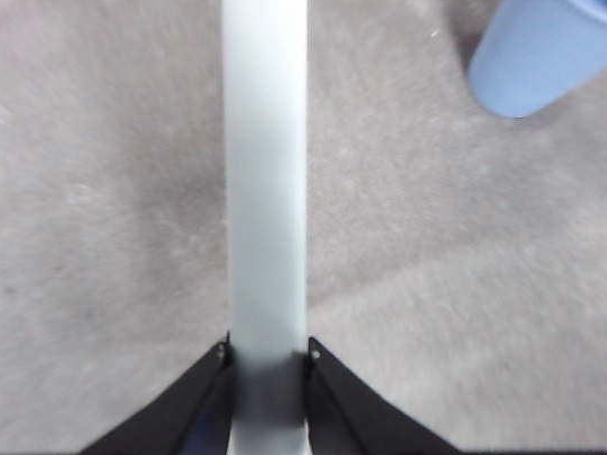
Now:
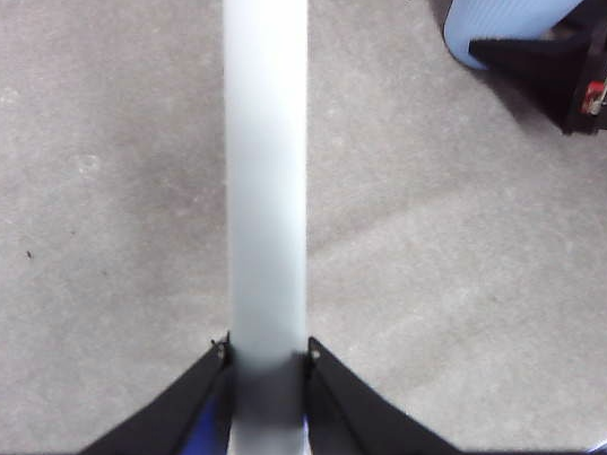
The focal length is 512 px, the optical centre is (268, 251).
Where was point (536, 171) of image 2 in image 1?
[557, 228]
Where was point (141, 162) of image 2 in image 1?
[137, 195]
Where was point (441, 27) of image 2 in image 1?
[465, 68]
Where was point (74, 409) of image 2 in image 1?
out of view
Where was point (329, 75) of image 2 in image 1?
[343, 111]
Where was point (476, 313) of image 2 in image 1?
[486, 381]
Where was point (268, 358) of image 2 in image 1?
moved
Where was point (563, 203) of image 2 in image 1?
[584, 265]
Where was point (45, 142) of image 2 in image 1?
[34, 168]
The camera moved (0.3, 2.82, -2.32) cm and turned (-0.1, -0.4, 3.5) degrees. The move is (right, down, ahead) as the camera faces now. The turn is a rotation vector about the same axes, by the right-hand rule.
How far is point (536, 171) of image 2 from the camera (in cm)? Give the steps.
Same point in image 1: (557, 228)
Lens distortion: small
Without the rotation = (557, 228) rotated by (0.1, 0.4, -3.5) degrees = (560, 209)
Disparity in y = 209 − 171 = 38 px
Pixels from centre = 209 − 251 = -42 px
Depth = (focal length × move down − pixels from centre × move ahead) ÷ disparity = (512 × 2.82 − (-42) × (-2.32)) ÷ 38 = (1443.84 − 97.44) ÷ 38 = 1346.4 ÷ 38 = 35.4 cm
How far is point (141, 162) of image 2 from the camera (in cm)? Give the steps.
Same point in image 1: (137, 195)
Lens distortion: small
Without the rotation = (137, 195) rotated by (0.1, 0.4, -3.5) degrees = (138, 202)
Disparity in y = 202 − 162 = 40 px
Pixels from centre = 202 − 251 = -49 px
Depth = (focal length × move down − pixels from centre × move ahead) ÷ disparity = (512 × 2.82 − (-49) × (-2.32)) ÷ 40 = (1443.84 − 113.68) ÷ 40 = 1330.16 ÷ 40 = 33.3 cm
